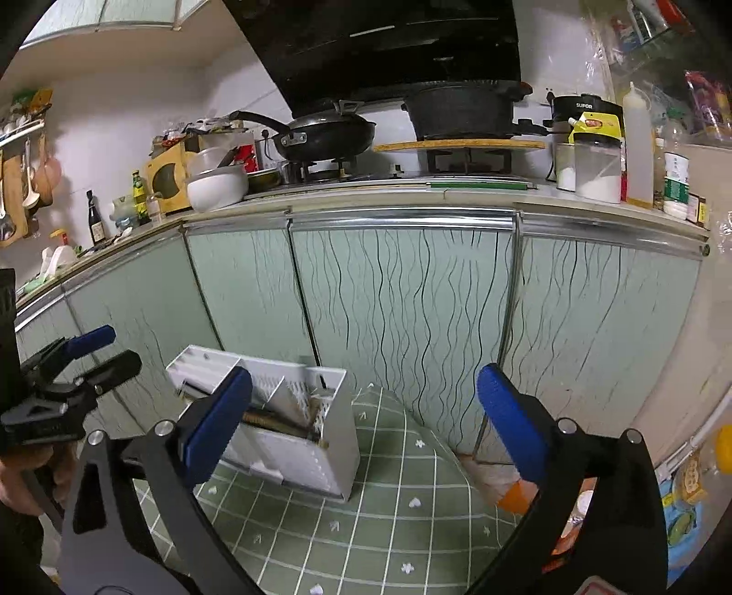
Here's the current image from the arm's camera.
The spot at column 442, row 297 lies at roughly 19.9in from the camera.
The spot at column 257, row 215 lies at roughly 23.6in from the camera.
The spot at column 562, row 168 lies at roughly 16.8in from the camera.
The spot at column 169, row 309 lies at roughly 29.3in from the camera.
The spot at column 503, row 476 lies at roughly 24.0in from the camera.
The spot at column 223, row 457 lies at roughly 13.2in from the camera.
